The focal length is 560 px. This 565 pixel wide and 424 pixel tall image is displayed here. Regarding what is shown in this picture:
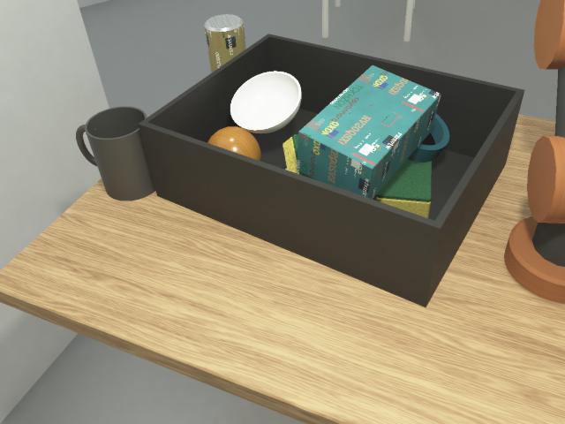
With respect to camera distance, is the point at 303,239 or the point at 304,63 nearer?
the point at 303,239

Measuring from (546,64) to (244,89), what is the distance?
0.408 meters

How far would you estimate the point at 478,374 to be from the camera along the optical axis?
551mm

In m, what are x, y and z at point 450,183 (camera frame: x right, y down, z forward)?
(0.233, -0.040, 0.770)

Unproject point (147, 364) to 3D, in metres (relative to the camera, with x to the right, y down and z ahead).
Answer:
(-0.322, 0.364, 1.332)

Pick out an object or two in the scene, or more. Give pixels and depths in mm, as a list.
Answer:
- mug (118,153): 731 mm
- bowl (267,102): 816 mm

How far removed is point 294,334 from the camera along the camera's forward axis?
59.9cm

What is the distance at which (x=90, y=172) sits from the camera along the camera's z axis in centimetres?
131.3

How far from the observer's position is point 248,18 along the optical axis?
2866 millimetres

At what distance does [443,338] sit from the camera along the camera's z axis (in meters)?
0.584

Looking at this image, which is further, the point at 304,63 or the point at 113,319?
the point at 304,63

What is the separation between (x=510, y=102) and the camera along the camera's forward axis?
70.0cm

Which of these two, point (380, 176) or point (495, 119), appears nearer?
point (380, 176)

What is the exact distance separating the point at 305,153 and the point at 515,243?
260 millimetres

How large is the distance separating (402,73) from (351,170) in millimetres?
253

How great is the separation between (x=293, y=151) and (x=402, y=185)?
14.7 centimetres

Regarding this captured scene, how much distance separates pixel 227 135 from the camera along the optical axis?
752 millimetres

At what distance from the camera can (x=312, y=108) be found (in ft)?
3.032
